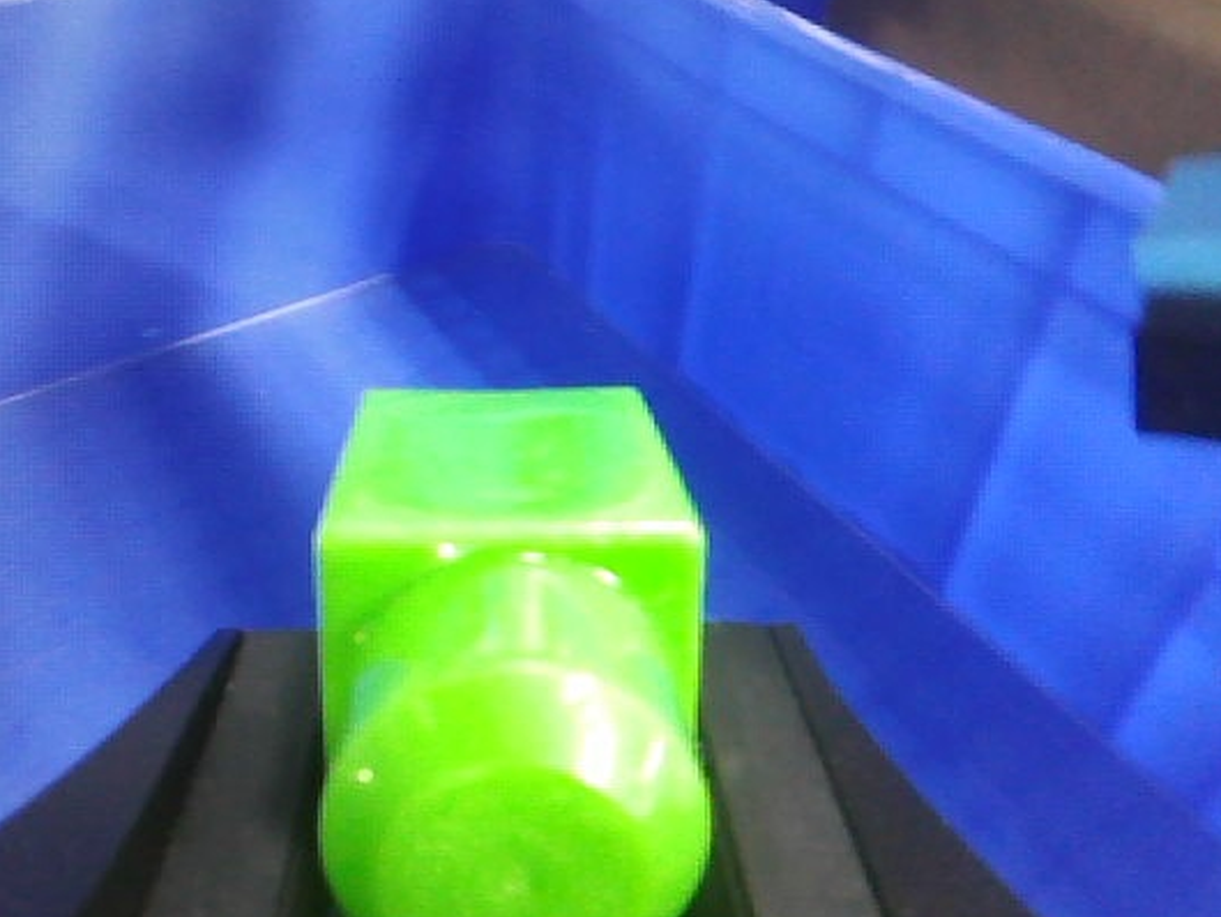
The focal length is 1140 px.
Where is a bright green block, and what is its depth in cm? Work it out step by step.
Pixel: (514, 544)
Edges: (323, 689), (696, 683)
Size in pixels = √((696 - 323)² + (689 - 683)²) = 373 px
Actual size ≈ 3.0 cm
Distance from the camera = focal length · actual size / size in pixels = 1140 · 3.0 / 373 = 9.2 cm
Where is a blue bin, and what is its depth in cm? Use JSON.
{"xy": [114, 220], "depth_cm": 43.6}
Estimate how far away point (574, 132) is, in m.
0.466
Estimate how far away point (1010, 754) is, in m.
0.333
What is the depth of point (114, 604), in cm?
37.8
